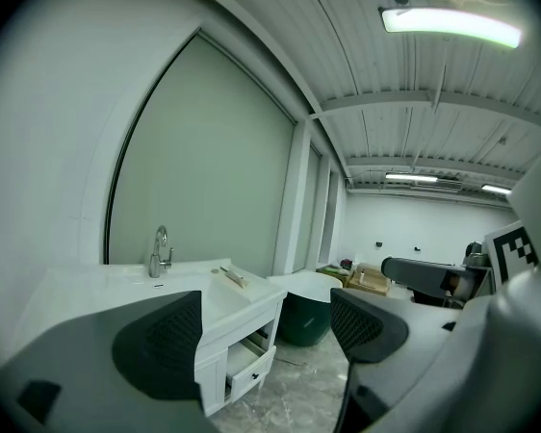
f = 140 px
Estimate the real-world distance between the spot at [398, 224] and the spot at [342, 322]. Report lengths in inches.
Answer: I'd say 183.6 in.
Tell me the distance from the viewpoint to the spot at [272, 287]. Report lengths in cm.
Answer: Maybe 73.1 cm.
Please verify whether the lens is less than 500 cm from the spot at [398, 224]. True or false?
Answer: true
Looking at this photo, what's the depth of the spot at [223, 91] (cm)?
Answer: 89.6 cm, roughly.
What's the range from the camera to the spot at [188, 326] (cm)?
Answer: Looks like 6.2 cm.
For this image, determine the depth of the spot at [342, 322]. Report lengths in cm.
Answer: Somewhere near 6.8 cm.
